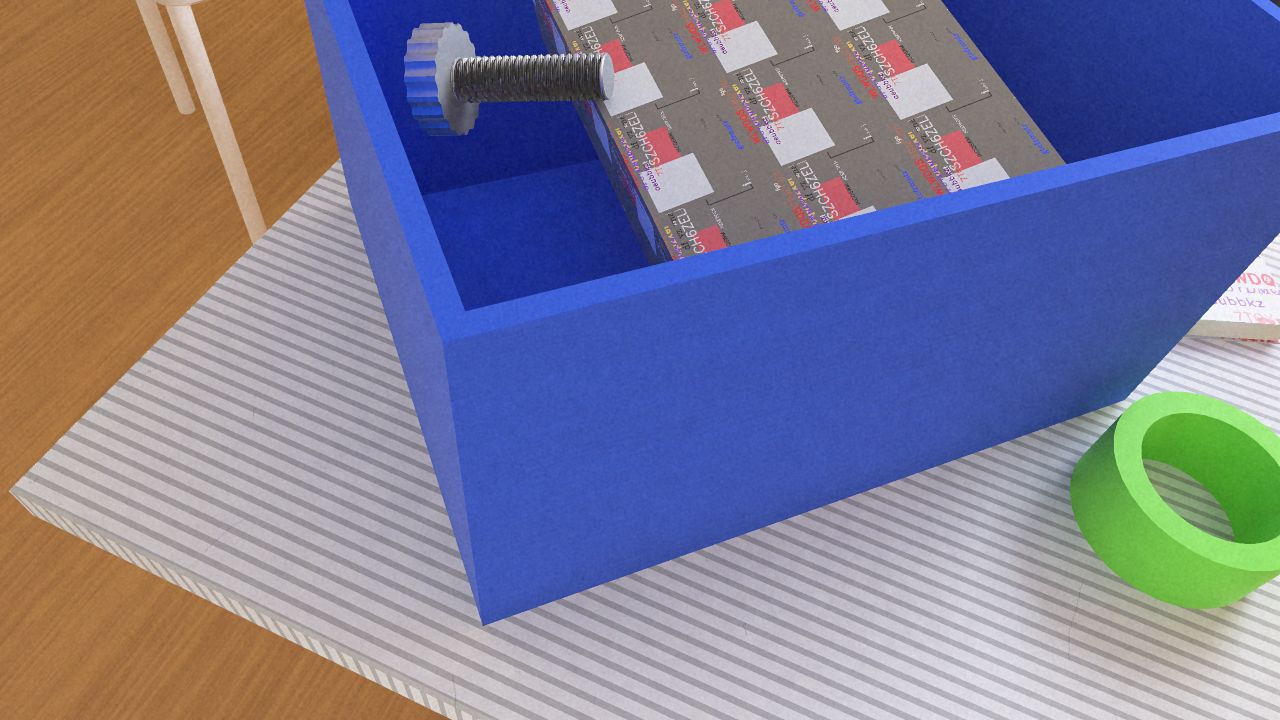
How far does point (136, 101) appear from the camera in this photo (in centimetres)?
165.5

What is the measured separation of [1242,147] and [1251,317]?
0.277 metres

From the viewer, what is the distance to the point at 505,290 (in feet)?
1.794

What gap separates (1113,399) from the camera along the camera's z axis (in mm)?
533

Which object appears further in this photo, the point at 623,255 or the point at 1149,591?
the point at 623,255

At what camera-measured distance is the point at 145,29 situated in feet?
5.853

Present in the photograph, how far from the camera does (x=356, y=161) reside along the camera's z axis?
406mm

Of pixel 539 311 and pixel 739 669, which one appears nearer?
pixel 539 311

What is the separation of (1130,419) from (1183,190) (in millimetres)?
161

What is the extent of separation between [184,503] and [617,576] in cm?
22.0

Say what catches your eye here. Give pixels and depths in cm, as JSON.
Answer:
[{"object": "bolt", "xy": [467, 79], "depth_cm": 38.8}]

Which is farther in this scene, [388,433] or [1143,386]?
[1143,386]

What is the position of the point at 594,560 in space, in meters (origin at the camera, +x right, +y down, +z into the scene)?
(-0.021, 0.093, 0.416)

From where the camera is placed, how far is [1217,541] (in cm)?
43.3

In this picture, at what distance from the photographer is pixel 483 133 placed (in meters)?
0.569

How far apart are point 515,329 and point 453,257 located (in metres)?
0.317

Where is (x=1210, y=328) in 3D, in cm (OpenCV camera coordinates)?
(36.5, -2.0, 57.3)

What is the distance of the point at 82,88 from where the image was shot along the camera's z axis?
1.663m
